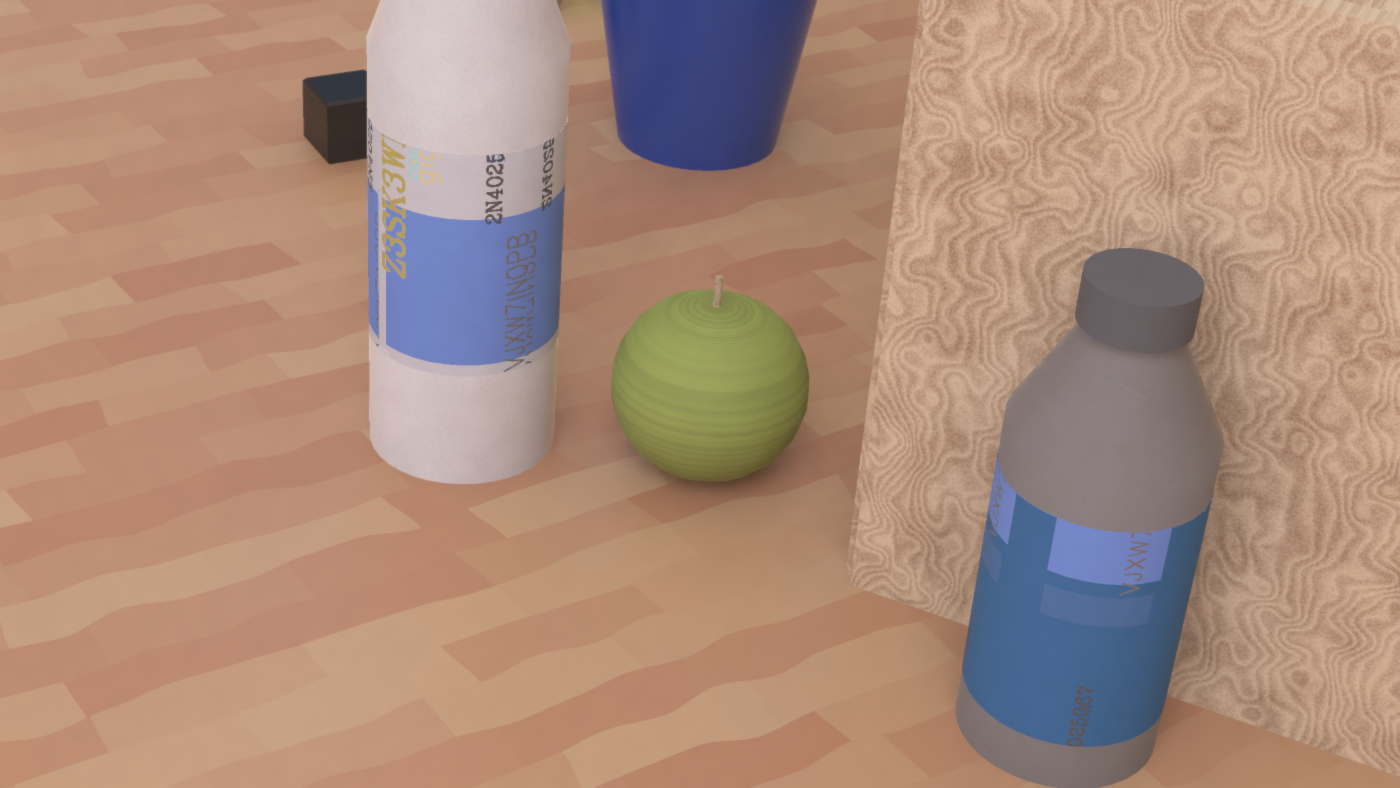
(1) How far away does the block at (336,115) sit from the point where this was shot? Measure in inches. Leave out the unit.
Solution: 34.8
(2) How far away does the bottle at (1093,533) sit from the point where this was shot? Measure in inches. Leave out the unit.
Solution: 22.2
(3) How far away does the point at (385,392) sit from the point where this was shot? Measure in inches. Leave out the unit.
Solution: 27.7
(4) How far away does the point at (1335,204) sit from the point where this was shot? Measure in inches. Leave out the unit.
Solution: 21.9
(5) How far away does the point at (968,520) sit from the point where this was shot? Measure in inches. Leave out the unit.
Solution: 25.5
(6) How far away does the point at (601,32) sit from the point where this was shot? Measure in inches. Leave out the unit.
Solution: 40.4
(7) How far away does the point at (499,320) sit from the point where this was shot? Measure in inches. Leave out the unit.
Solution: 26.8
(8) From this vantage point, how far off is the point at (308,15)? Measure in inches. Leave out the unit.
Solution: 40.2
